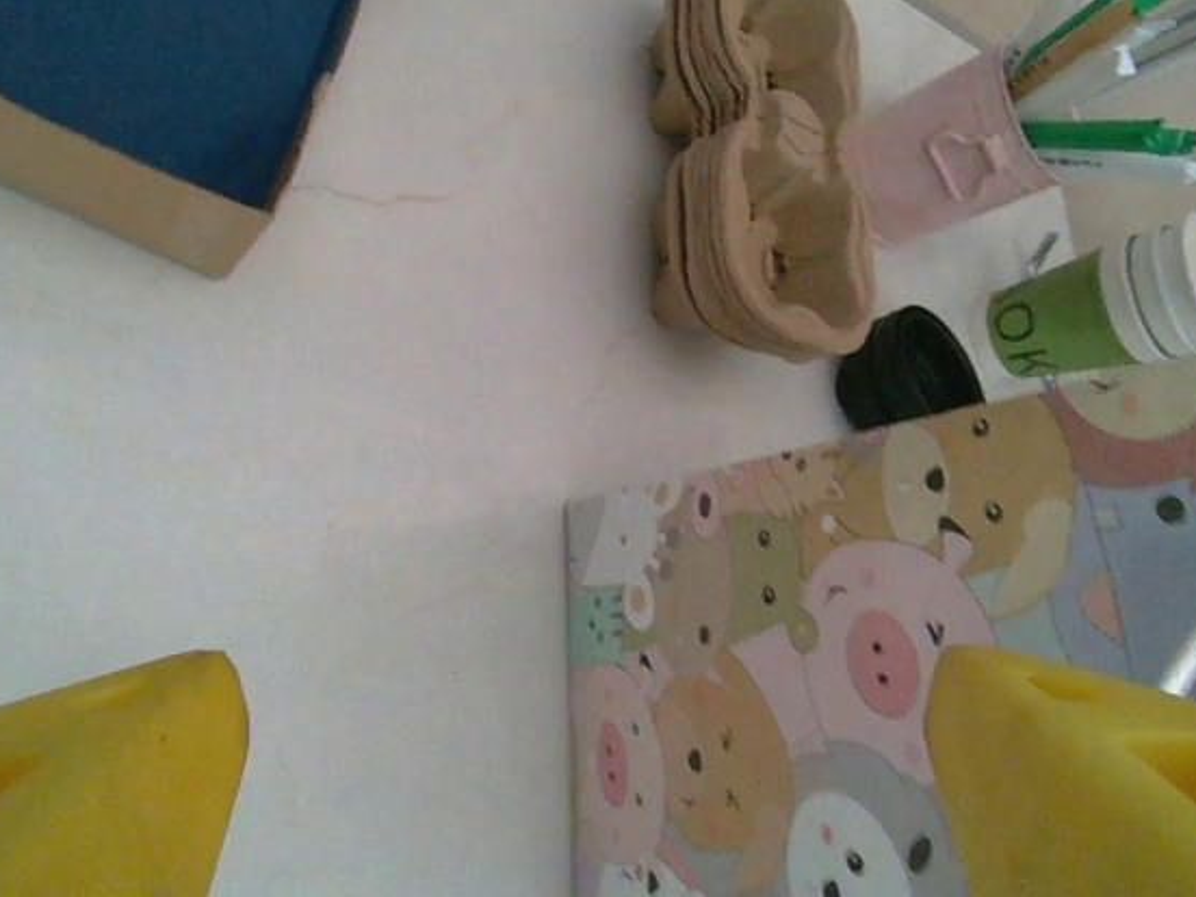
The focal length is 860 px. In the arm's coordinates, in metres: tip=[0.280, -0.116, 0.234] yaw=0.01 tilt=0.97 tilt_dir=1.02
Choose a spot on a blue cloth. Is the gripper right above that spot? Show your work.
Blue cloth: pixel (159, 3)
Spot straight below the gripper: (149, 674)
Error right in the image ≈ -0.031 m
Error up in the image ≈ 0.226 m
Image right, in the arm's axes = (cos(yaw), sin(yaw)) = (cos(0.01), sin(0.01)) = (1.000, 0.010)
Image up, in the arm's axes = (-sin(yaw), cos(yaw)) = (-0.010, 1.000)
Move = error right · image right + error up · image up = -0.031 · (1.000, 0.010) + 0.226 · (-0.010, 1.000) = (-0.033, 0.226) m
Target = tip + move = (0.280, -0.116) + (-0.033, 0.226) = (0.247, 0.110) m
Distance to move = √((-0.033)² + 0.226²) = 0.228 m
Lined up (within 0.02 m)? 0.228 ≥ 0.02, so no
